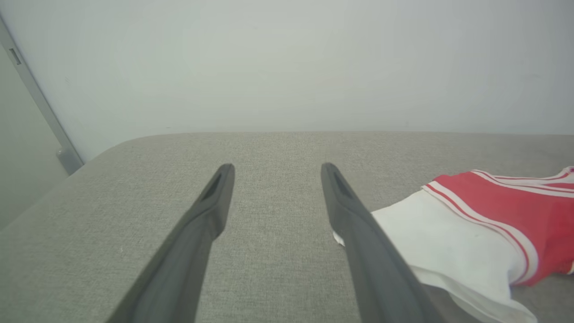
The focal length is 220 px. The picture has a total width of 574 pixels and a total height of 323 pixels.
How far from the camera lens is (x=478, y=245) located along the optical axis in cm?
16.9

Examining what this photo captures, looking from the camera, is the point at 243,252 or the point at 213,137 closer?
the point at 243,252

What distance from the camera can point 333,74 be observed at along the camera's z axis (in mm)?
498

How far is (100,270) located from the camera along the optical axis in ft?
0.603

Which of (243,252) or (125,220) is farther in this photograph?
(125,220)

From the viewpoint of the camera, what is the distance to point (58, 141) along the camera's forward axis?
61.1cm

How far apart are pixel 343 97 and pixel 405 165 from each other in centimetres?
27.7

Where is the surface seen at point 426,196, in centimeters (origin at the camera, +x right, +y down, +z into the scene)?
(15.0, 4.6, 23.0)

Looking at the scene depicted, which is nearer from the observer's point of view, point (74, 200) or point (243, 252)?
point (243, 252)

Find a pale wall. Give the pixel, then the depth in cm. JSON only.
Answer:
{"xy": [287, 63], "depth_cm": 49.1}

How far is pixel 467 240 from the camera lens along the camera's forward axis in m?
0.176

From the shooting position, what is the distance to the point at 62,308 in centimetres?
15.7

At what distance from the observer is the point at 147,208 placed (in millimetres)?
243

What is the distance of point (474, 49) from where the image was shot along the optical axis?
45.2 centimetres

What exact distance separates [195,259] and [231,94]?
0.515m

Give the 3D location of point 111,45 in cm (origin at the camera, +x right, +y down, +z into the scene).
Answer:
(-40.6, -25.2, 49.0)

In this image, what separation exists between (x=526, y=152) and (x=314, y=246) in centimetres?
37.4

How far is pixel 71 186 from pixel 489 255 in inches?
19.01
